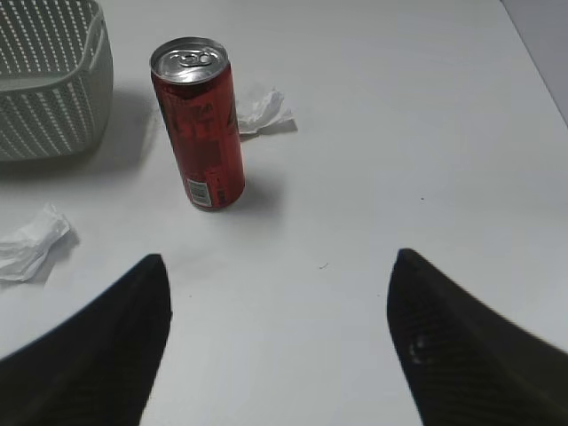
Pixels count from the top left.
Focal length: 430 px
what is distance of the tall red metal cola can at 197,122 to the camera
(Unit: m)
Roughly 0.313 m

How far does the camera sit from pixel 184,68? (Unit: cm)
Roughly 29.7 cm

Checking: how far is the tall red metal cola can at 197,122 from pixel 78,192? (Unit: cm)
Roughly 17.2 cm

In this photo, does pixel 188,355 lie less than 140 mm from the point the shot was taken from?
No

